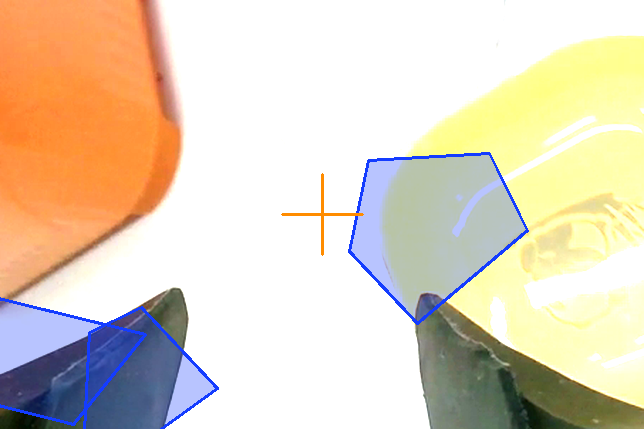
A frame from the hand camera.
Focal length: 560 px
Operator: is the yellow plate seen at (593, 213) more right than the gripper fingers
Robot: Yes.
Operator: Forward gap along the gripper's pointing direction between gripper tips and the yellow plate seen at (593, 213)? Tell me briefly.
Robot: It's 7.7 cm.
